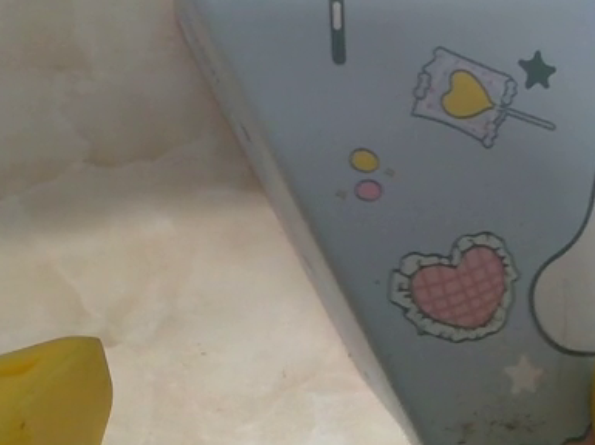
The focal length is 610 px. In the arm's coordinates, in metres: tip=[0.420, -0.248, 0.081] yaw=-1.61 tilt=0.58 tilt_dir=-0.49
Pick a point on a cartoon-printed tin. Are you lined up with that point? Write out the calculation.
Cartoon-printed tin: pixel (515, 25)
Spot straight below the gripper: (350, 372)
Offset right in the picture ~ 0.023 m
Offset up in the picture ~ 0.054 m
Picture right, in the arm's axes = (cos(yaw), sin(yaw)) = (cos(-1.61), sin(-1.61)) = (-0.039, -0.999)
Picture up, in the arm's axes = (-sin(yaw), cos(yaw)) = (0.999, -0.039)
Move = offset right * picture right + offset up * picture up = 0.023 * (-0.039, -0.999) + 0.054 * (0.999, -0.039) = (0.053, -0.025) m
Target = tip + move = (0.420, -0.248) + (0.053, -0.025) = (0.473, -0.273) m
Distance to move = sqrt(0.053**2 + (-0.025)**2) = 0.059 m
Lined up (within 0.02 m)? 0.059 >= 0.02, so no
